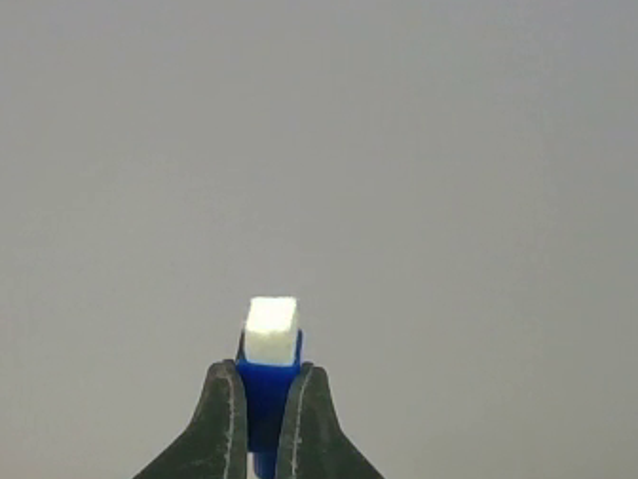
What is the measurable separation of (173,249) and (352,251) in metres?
0.066

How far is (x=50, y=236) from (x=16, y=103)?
5.2 centimetres

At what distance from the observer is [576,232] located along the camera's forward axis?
272 mm

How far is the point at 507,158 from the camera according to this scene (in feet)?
0.841

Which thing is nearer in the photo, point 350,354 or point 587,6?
point 587,6

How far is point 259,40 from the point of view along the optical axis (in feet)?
0.772

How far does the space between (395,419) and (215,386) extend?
8.38 inches

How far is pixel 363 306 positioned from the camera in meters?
0.292

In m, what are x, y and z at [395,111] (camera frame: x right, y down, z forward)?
(0.025, -0.041, 0.247)

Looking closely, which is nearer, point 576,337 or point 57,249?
point 57,249

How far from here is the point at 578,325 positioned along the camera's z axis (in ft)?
0.972

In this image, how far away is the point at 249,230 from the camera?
273mm

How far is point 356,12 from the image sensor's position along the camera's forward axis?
0.756 ft

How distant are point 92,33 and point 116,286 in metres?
0.098

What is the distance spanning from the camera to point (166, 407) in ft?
1.064

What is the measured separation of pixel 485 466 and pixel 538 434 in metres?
0.031

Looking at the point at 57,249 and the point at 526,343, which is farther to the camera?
the point at 526,343

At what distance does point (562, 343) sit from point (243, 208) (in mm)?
141

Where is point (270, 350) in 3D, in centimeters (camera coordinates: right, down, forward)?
(-0.8, 1.9, 12.8)

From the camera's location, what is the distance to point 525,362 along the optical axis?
30.7cm

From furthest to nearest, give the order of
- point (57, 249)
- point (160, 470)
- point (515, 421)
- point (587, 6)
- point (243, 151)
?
1. point (515, 421)
2. point (57, 249)
3. point (243, 151)
4. point (587, 6)
5. point (160, 470)

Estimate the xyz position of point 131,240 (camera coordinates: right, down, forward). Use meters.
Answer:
(-0.069, 0.001, 0.275)

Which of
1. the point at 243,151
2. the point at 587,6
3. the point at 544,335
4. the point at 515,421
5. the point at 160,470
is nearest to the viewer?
the point at 160,470
